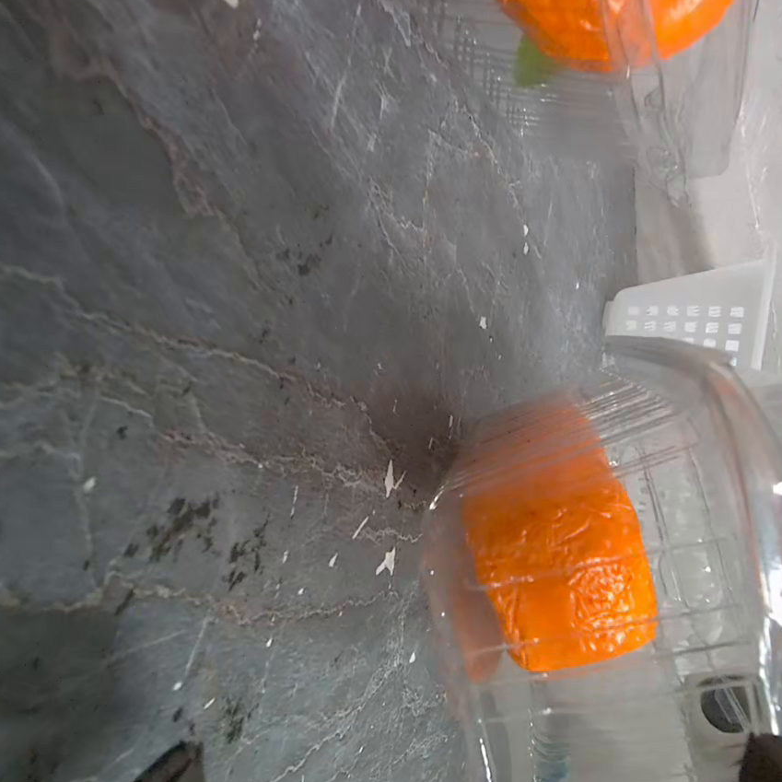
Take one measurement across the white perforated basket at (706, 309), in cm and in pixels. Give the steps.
Real size: about 10.4 cm
Opposite edges: (616, 297), (769, 316)
Size in the image = sqrt((769 - 616)^2 + (316 - 297)^2) = 154 px
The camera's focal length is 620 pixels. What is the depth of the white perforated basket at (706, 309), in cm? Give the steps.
Distance = focal length * real size / size in the image = 620 * 10.4 / 154 = 41.9 cm
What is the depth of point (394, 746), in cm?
20.7
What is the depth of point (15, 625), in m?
0.082
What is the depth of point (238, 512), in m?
0.120
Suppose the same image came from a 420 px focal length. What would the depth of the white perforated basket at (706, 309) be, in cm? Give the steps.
Distance = focal length * real size / size in the image = 420 * 10.4 / 154 = 28.4 cm
